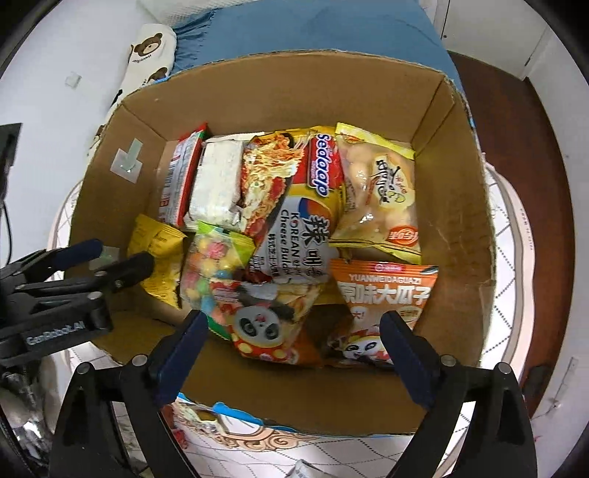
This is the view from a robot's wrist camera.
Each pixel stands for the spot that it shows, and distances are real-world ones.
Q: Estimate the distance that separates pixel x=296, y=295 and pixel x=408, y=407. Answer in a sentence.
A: The segment joining pixel x=296, y=295 and pixel x=408, y=407 has a length of 4.4 in.
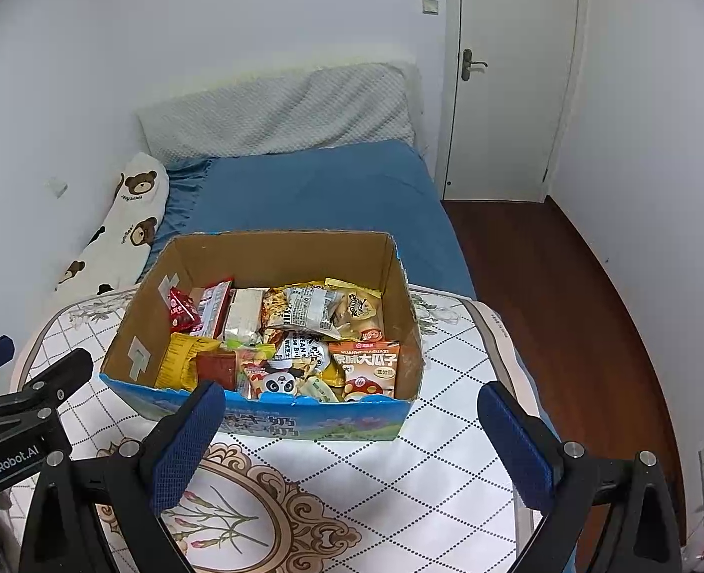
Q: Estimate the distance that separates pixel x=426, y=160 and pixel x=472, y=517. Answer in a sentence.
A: The segment joining pixel x=426, y=160 and pixel x=472, y=517 has a length of 72.2 in.
